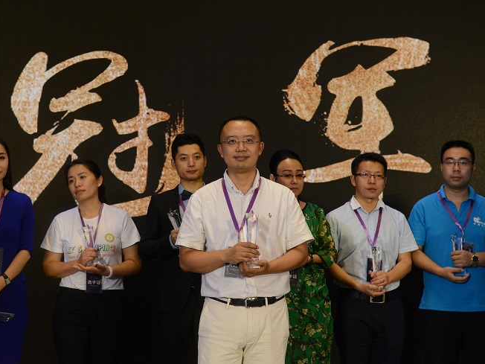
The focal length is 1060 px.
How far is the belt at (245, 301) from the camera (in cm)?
425.0
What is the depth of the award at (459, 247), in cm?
498.0
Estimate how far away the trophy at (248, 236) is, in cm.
405.0
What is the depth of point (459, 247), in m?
4.949
